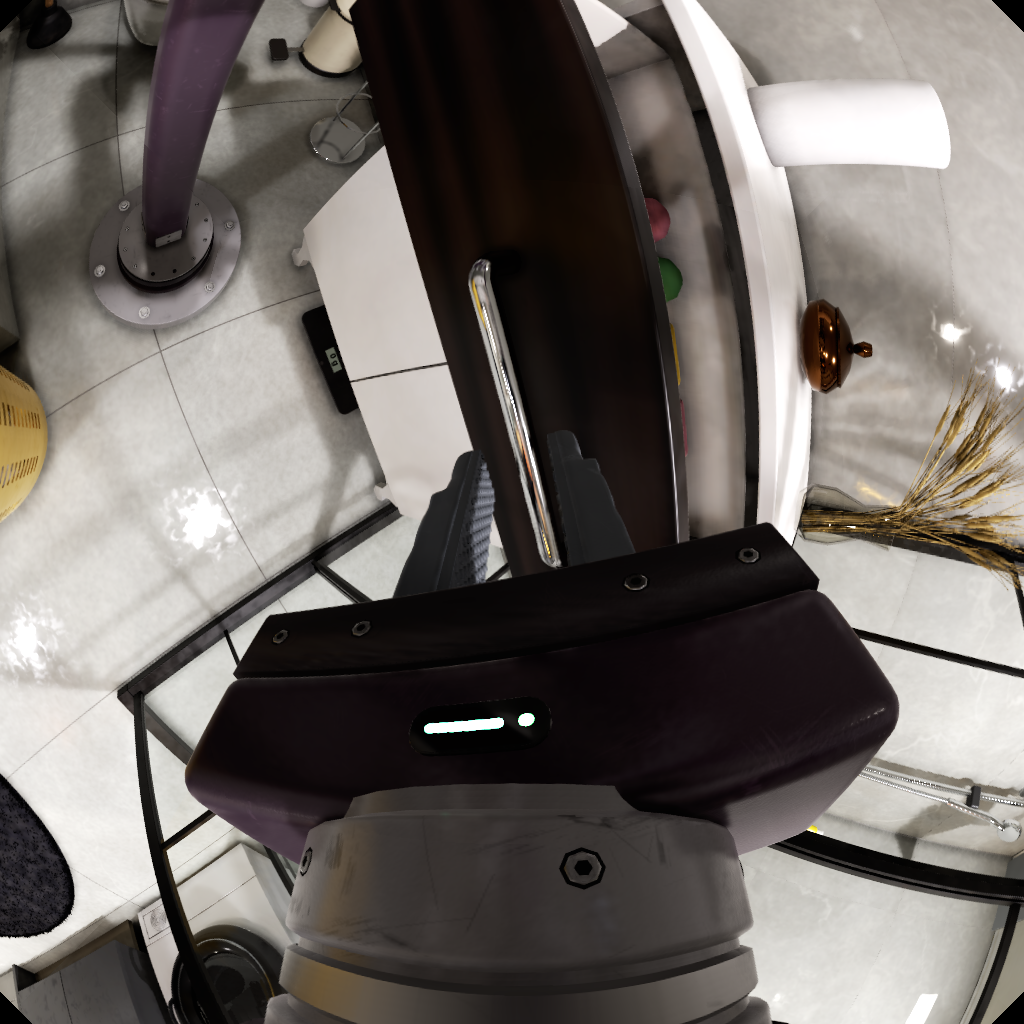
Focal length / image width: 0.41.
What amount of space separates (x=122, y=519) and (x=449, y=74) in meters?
0.976

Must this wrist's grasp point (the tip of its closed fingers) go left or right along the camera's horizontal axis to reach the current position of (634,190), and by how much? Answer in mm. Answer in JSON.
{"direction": "right", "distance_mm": 52}

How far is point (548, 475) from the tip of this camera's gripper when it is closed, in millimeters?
97

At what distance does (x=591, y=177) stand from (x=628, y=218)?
1.10 inches

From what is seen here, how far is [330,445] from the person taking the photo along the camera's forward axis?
989 millimetres

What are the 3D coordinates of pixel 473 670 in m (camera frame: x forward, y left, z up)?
(0.059, 0.006, -0.023)

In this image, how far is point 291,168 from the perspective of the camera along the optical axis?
0.712m

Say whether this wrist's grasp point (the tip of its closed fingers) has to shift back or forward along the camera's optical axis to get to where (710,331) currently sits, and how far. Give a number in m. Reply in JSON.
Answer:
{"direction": "forward", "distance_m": 0.238}

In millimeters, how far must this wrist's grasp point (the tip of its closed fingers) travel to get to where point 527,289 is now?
106

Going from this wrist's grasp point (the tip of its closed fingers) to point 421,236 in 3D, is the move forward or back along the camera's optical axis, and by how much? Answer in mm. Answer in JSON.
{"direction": "forward", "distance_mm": 54}

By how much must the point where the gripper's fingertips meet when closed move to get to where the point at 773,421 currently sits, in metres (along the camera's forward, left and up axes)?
(0.140, -0.232, 0.061)

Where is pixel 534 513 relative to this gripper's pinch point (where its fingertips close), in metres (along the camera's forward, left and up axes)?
(0.071, -0.010, -0.021)

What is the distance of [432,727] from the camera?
0.164 feet

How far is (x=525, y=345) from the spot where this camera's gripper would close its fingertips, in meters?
0.092

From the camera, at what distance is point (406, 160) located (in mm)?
207

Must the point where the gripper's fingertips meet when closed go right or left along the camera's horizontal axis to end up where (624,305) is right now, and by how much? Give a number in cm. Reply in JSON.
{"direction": "right", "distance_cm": 5.0}

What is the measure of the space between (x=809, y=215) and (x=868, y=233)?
9.8 centimetres

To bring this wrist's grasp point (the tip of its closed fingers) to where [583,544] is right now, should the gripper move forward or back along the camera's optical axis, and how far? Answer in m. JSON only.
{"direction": "back", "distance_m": 0.085}

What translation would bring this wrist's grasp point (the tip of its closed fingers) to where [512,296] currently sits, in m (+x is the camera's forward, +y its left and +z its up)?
(0.036, 0.003, 0.103)

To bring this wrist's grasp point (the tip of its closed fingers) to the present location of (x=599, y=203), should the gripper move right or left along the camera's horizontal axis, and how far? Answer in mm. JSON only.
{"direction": "right", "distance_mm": 37}
